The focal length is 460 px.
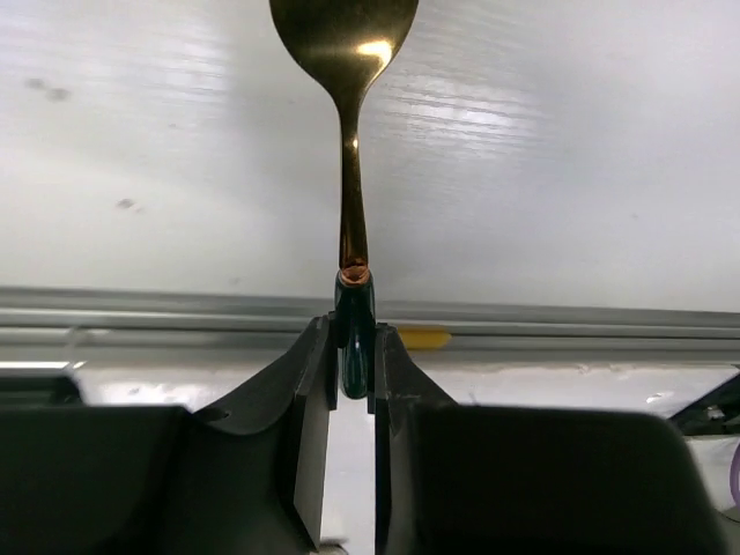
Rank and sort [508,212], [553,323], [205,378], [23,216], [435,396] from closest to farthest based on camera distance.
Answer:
[435,396] → [23,216] → [508,212] → [205,378] → [553,323]

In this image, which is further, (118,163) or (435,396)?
(118,163)

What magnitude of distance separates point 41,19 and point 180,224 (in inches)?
2.77

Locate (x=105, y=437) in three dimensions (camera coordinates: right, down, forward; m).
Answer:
(-0.019, 0.011, 0.032)

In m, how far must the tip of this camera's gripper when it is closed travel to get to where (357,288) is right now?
0.024

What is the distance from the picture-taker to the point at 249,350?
0.225 m

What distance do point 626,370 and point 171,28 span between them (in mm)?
304

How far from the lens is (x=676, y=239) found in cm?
21.3

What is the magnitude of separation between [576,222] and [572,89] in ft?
0.208

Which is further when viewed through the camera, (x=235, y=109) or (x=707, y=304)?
(x=707, y=304)

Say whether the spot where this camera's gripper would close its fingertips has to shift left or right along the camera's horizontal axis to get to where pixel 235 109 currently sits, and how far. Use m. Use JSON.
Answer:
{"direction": "left", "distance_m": 0.035}

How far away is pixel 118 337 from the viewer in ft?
0.674

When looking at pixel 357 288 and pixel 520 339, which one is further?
pixel 520 339

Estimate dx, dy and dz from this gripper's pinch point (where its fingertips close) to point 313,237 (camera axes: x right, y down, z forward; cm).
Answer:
(-1.6, -3.4, 3.0)

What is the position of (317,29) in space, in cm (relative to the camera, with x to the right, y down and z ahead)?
(-1.3, -6.1, 11.0)

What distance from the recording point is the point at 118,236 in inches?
6.49

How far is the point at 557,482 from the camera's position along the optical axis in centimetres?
3.0

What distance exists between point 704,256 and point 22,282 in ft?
1.007

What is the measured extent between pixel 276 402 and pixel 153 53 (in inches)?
4.04

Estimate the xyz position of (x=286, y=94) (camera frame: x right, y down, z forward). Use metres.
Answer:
(-0.025, -0.056, 0.136)

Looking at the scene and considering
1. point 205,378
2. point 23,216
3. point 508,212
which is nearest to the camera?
point 23,216

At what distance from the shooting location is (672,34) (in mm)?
140

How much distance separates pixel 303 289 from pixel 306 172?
6.0 cm

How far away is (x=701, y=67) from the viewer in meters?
0.149

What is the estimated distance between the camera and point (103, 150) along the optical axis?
140mm

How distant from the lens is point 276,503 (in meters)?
0.062

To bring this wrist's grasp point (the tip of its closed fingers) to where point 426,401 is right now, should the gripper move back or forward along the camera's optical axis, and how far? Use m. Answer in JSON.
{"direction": "back", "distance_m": 0.067}
